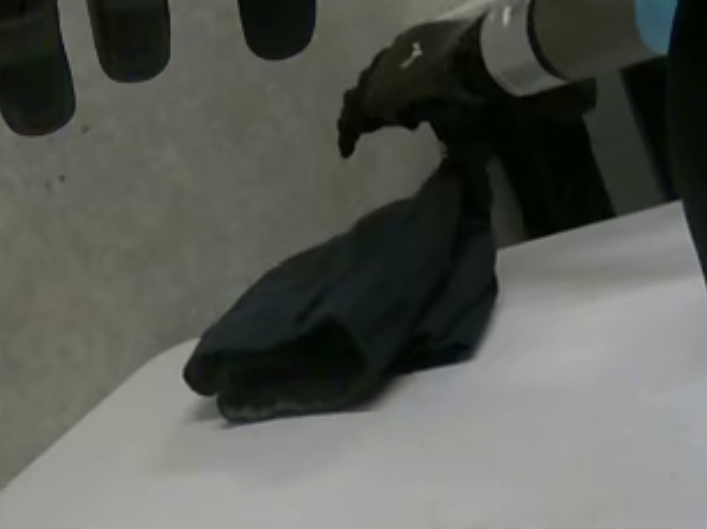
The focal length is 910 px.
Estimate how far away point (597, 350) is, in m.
0.523
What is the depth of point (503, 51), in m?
0.562
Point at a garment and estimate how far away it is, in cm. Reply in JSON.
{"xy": [390, 300], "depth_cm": 58.2}
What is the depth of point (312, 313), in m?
0.600
